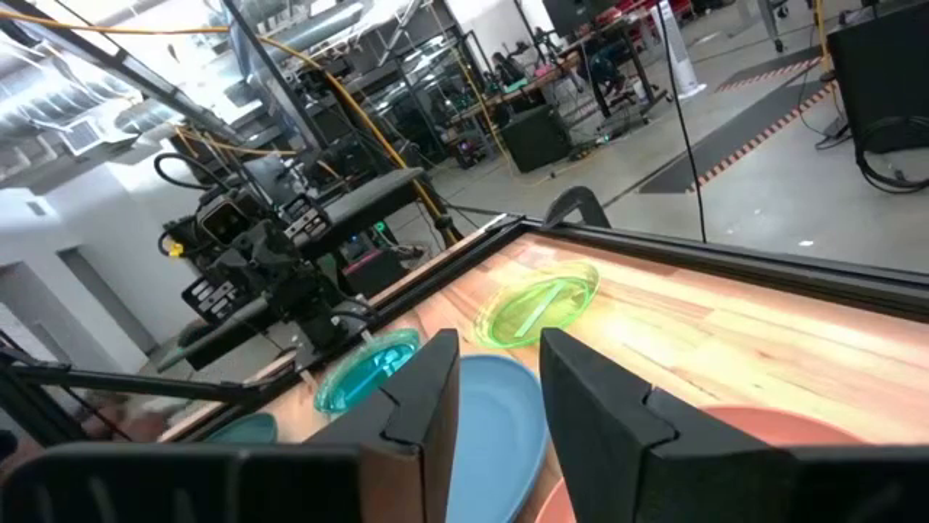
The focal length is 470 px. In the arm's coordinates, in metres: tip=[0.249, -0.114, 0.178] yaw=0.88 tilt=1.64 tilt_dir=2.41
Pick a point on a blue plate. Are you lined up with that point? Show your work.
Blue plate: pixel (501, 408)
Spot straight below the gripper: below the picture
Error right in the picture: about -0.060 m
Error up in the picture: about 0.246 m
Picture right, in the arm's axes = (cos(yaw), sin(yaw)) = (cos(0.88), sin(0.88)) = (0.637, 0.771)
Picture up, in the arm's axes = (-sin(yaw), cos(yaw)) = (-0.771, 0.637)
Move = error right * picture right + error up * picture up = -0.060 * (0.637, 0.771) + 0.246 * (-0.771, 0.637) = (-0.228, 0.110) m
Goal = tip + move = (0.249, -0.114) + (-0.228, 0.110) = (0.021, -0.004) m
Length of the move = sqrt((-0.228)^2 + 0.110^2) = 0.253 m
Lined up (within 0.02 m)? 0.253 >= 0.02, so no
